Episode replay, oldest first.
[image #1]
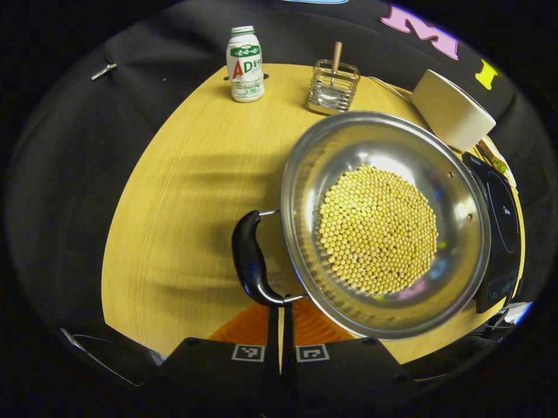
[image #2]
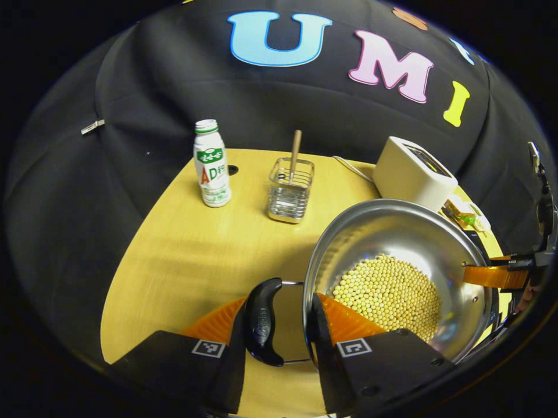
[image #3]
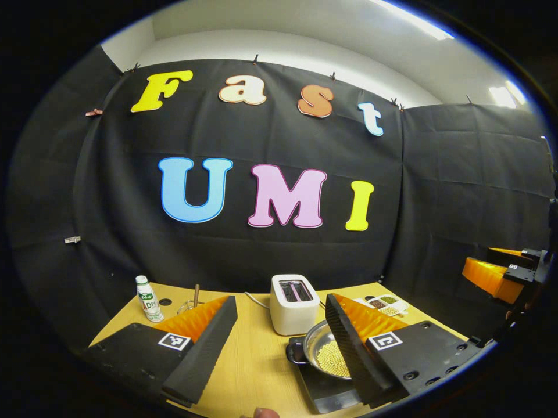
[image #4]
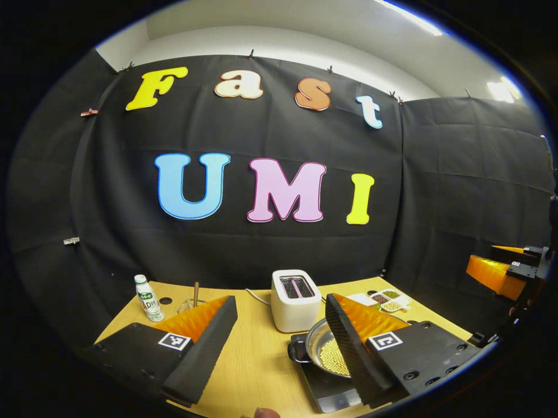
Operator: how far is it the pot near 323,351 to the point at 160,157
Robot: 39.0 in
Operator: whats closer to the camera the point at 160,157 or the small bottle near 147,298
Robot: The small bottle near 147,298
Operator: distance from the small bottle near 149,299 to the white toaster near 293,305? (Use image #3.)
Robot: 17.2 in
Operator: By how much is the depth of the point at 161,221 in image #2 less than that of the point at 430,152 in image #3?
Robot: 20.7 in
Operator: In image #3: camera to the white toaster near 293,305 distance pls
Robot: 16.9 in
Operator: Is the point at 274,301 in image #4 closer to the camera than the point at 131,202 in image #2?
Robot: Yes
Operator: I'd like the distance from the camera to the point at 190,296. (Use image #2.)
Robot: 8.8 in
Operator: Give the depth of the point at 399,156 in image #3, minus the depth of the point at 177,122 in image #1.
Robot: 29.0 in
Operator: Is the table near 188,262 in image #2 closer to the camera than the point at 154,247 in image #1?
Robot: No
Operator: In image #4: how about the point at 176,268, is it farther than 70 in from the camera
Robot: No
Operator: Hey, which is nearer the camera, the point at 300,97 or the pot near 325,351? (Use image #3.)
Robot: The pot near 325,351
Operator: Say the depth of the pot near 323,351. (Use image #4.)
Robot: 12.2 in
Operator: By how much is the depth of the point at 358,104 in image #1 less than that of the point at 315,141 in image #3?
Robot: 22.0 in
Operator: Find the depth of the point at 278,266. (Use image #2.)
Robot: 11.3 in
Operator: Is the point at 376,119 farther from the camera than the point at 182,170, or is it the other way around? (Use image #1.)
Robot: The point at 182,170
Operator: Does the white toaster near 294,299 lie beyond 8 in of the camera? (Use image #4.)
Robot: Yes
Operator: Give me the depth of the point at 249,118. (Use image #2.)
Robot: 22.4 in
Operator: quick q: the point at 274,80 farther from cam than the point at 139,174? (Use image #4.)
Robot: Yes
